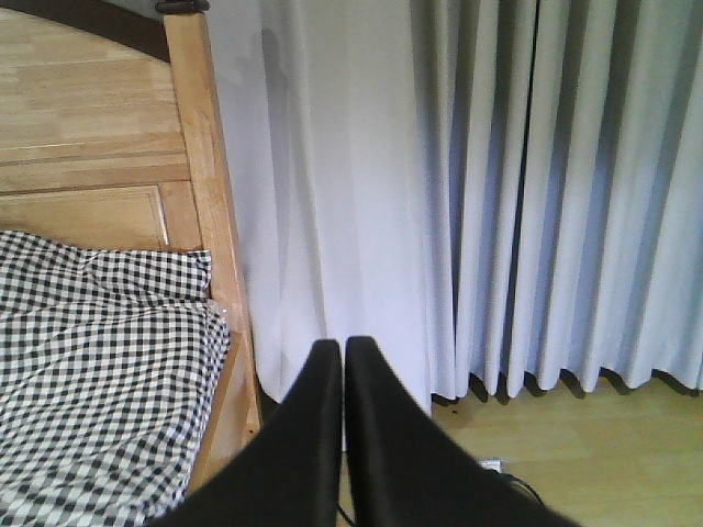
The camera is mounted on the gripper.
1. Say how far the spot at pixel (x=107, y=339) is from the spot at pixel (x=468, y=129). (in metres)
I'd say 0.828 metres.
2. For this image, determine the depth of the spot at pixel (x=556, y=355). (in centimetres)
143.2 centimetres or so.
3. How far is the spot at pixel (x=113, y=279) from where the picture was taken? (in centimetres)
Roughly 101.5 centimetres.
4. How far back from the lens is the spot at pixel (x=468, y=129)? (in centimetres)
119.3 centimetres, roughly.
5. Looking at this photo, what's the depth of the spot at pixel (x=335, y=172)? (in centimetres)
I'd say 111.3 centimetres.
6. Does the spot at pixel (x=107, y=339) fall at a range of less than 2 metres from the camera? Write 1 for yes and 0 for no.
1
